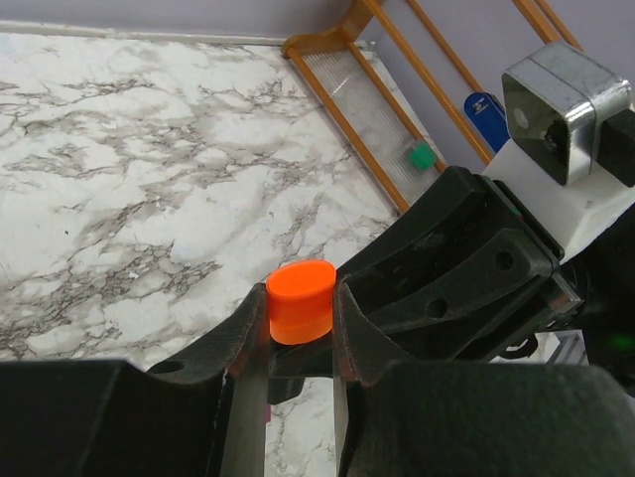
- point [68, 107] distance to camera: 42.0 cm
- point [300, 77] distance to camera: 66.2 cm
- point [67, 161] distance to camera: 39.5 cm
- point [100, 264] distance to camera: 37.0 cm
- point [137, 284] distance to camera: 38.0 cm
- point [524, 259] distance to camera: 14.5 cm
